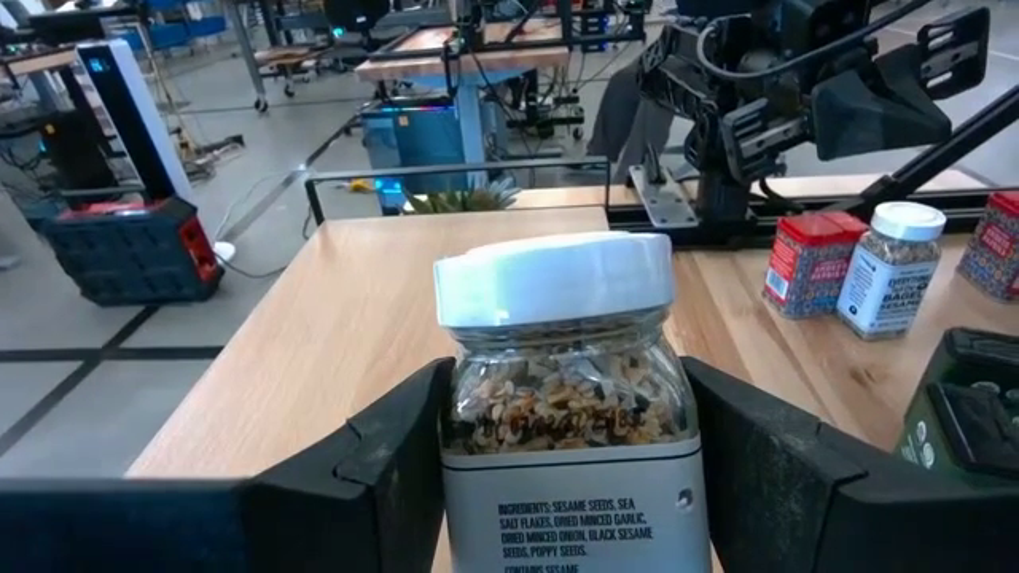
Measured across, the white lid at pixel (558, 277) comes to 1.3cm.
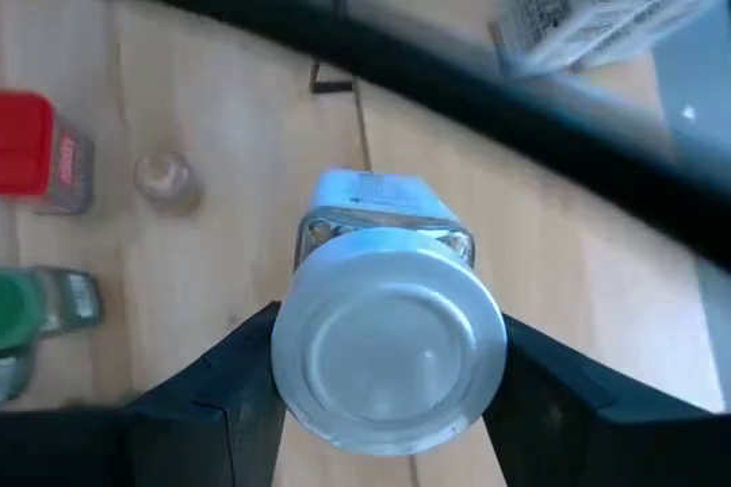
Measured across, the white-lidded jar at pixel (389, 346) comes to 4.4cm.
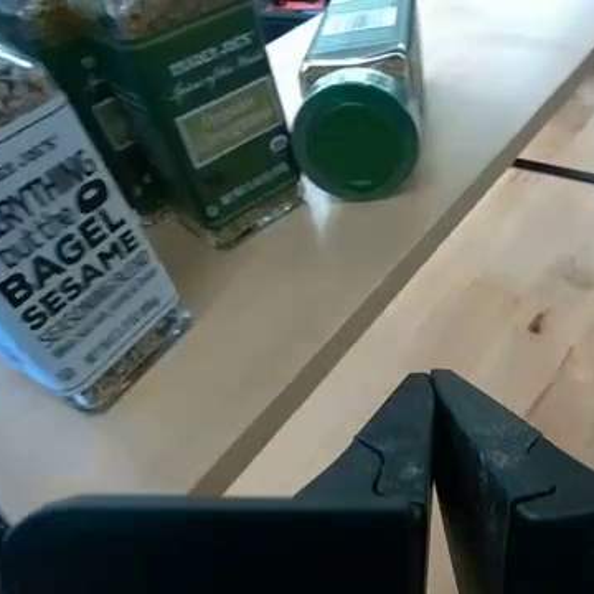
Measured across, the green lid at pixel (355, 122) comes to 4.2cm.
